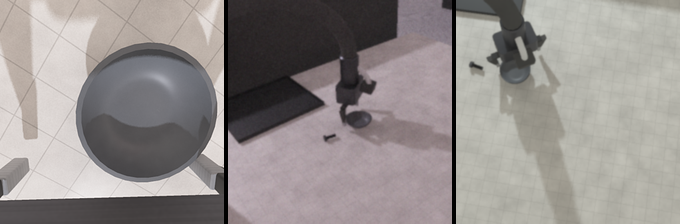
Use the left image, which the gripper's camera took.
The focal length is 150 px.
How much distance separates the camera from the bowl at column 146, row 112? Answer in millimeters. 100 millimeters
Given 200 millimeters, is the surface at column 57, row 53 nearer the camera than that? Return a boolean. true
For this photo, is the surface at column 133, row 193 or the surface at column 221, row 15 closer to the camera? the surface at column 221, row 15
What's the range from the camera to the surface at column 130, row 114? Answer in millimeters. 100 millimeters
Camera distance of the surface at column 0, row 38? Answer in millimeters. 90 millimeters
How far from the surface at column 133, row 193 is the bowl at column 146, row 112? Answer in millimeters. 65 millimeters
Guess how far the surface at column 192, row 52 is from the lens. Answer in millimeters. 98 millimeters
